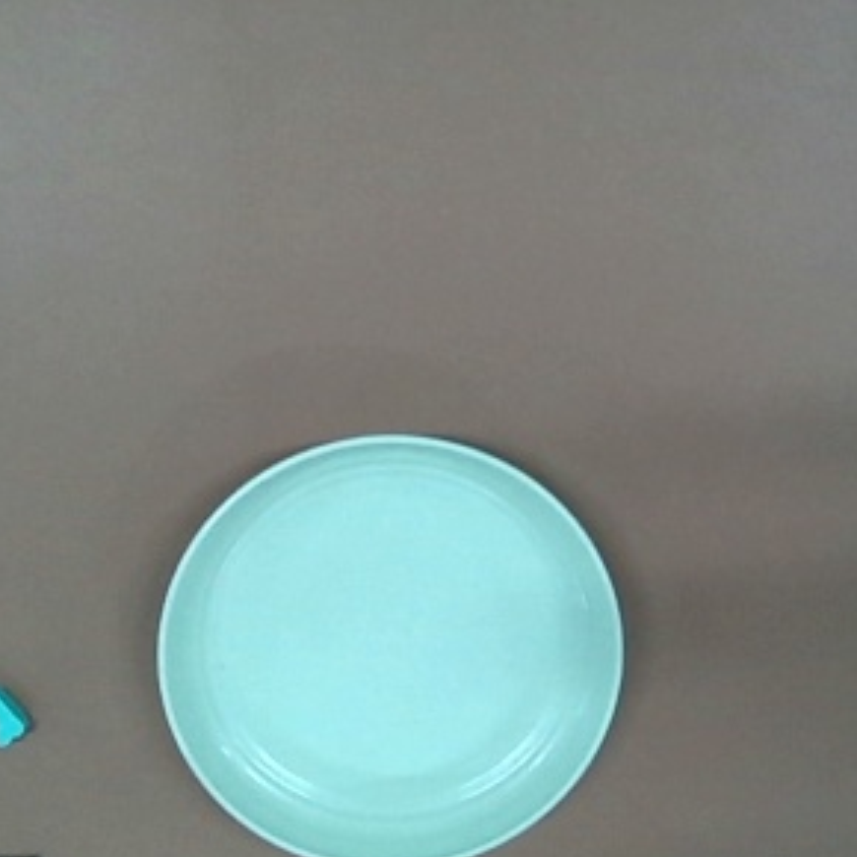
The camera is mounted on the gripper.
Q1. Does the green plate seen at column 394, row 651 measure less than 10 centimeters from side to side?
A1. no

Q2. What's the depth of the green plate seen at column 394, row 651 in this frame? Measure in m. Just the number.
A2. 0.510

